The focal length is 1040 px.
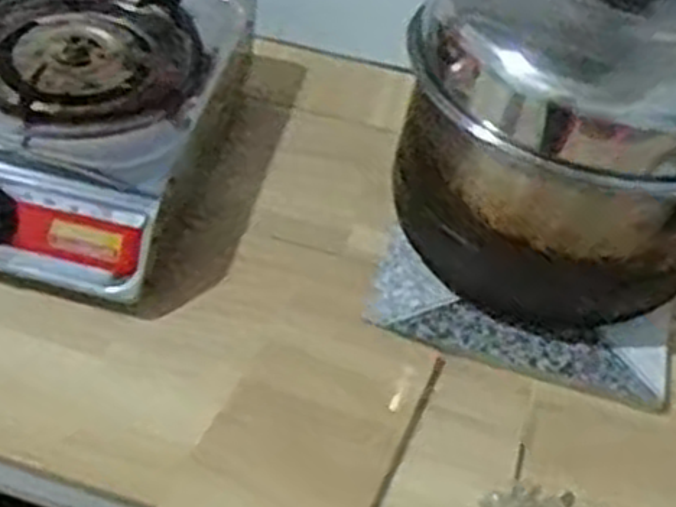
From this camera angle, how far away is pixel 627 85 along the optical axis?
788 millimetres

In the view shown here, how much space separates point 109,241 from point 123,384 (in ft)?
0.38

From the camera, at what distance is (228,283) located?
2.828ft

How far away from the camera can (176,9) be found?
97.9cm

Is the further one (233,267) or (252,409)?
(233,267)

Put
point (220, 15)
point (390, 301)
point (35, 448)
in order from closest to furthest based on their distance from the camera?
point (35, 448) < point (390, 301) < point (220, 15)

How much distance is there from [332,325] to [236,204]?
172 millimetres

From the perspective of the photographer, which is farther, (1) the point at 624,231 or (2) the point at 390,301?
(2) the point at 390,301

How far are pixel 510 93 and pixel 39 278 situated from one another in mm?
388

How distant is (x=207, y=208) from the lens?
36.08 inches

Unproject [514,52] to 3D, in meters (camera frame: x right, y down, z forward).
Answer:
(0.124, -0.144, 0.794)

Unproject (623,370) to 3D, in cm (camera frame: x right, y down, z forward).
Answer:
(22.0, 9.4, 85.8)

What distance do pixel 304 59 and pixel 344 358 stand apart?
418 millimetres

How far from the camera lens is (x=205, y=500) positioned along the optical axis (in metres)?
0.74

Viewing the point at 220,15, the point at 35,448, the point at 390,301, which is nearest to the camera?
the point at 35,448

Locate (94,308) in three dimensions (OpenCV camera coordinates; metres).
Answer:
(-0.197, 0.044, 0.818)

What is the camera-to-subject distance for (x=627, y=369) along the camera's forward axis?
85.9cm

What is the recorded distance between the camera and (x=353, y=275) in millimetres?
897

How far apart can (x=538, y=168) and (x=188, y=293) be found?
0.938ft

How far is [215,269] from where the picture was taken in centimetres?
87.6

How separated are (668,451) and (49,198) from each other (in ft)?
1.67

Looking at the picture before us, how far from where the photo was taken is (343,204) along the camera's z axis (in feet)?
3.13

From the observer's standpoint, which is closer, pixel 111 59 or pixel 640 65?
pixel 640 65
